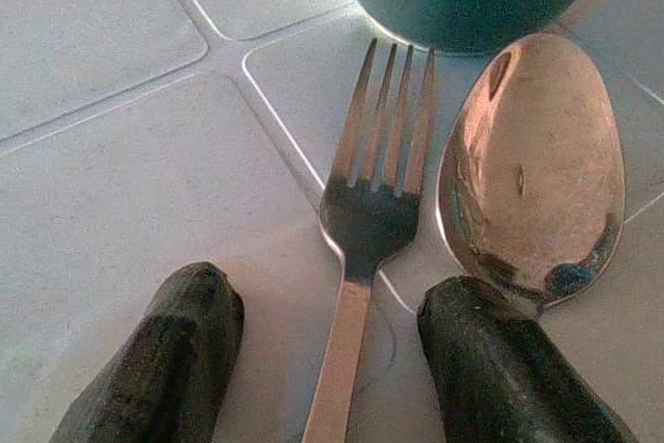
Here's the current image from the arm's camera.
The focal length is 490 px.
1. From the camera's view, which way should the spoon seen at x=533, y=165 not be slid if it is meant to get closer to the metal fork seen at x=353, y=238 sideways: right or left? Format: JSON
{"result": "right"}
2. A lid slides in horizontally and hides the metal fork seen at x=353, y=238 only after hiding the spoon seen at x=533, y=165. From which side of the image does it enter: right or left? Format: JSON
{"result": "right"}
